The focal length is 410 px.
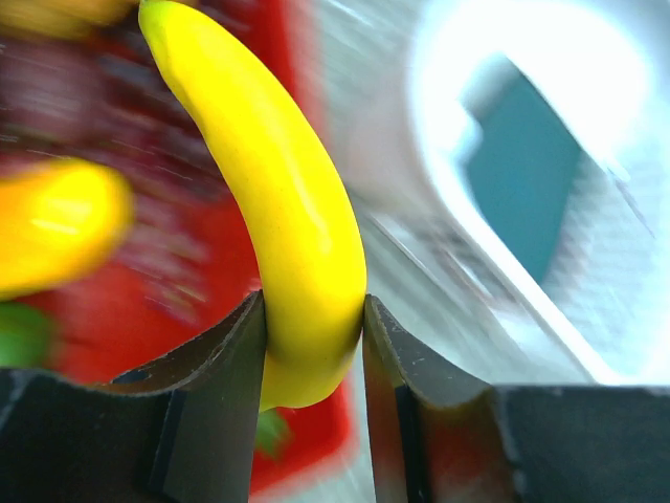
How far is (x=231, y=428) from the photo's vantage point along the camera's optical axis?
90 mm

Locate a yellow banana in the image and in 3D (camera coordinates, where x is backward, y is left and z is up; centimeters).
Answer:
(272, 178), at (-12.1, 1.8, 2.2)

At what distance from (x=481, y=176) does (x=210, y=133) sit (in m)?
0.287

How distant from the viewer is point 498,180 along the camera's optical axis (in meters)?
0.370

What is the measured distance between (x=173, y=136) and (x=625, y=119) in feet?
1.579

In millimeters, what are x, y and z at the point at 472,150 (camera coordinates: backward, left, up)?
(-351, -119, 89)

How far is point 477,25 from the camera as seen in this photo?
0.365 m

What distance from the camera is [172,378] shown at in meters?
0.073

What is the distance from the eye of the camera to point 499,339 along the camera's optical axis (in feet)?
1.723

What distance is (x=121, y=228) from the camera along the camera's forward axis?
0.256 meters

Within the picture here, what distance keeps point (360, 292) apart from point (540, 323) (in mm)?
251

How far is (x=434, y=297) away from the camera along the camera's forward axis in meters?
0.461

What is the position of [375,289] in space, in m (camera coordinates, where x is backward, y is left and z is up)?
(-0.418, -0.042, -0.036)

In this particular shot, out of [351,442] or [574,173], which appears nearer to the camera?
[351,442]

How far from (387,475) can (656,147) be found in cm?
53.9

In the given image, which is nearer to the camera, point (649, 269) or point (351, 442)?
point (351, 442)

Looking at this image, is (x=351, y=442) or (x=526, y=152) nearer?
(x=351, y=442)

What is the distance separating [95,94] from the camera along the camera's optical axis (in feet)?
0.798
